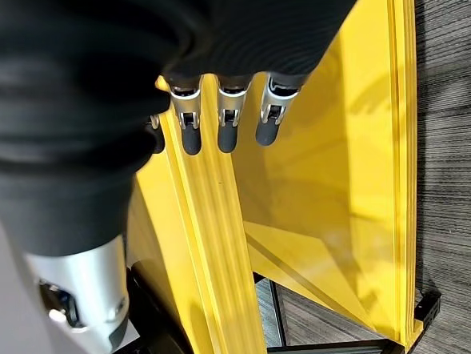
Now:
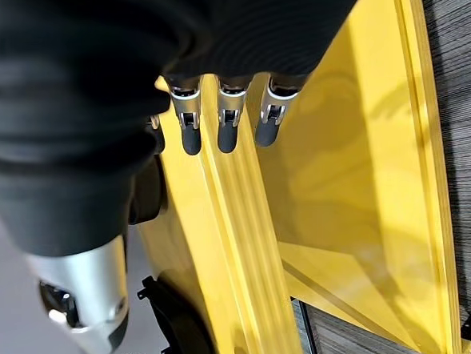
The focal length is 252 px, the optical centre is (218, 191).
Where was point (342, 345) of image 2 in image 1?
[306, 319]
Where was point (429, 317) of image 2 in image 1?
[386, 299]
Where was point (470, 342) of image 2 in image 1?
[421, 322]
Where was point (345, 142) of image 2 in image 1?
[322, 126]
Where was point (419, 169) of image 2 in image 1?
[391, 158]
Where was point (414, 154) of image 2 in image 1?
[388, 142]
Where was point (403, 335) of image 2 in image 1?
[361, 313]
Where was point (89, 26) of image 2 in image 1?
on the gripper
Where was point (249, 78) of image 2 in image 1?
on the gripper
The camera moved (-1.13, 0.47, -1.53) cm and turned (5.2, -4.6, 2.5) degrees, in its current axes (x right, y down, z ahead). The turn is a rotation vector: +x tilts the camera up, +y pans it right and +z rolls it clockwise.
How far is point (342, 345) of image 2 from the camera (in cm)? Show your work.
In image 1: (306, 319)
Lens distortion: small
With the camera's turn undone = (306, 319) rotated by (-5.2, 4.6, -2.5) degrees = (341, 349)
Disparity in y = 349 - 345 = 4 px, too small to triangulate
Depth ≈ 82.5 cm
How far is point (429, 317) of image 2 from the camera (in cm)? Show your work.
In image 1: (386, 299)
Lens distortion: small
With the camera's turn undone = (386, 299) rotated by (-5.2, 4.6, -2.5) degrees = (431, 326)
Disparity in y = 326 - 317 = 9 px, too small to triangulate
Depth ≈ 41.8 cm
